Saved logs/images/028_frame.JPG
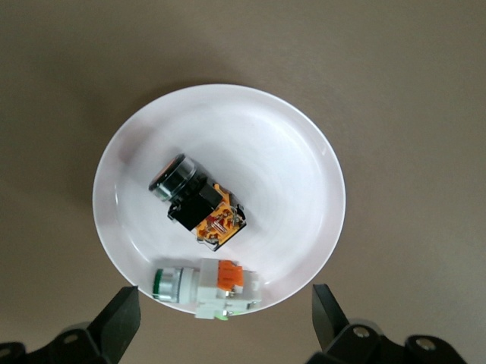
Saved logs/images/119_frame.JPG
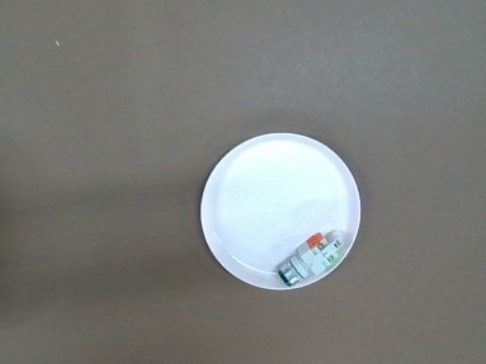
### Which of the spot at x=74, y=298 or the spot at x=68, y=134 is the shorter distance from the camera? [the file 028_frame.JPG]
Closer: the spot at x=68, y=134

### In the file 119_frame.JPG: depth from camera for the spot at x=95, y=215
It's about 58.7 centimeters away.

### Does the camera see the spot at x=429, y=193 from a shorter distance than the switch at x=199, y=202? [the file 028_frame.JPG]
No

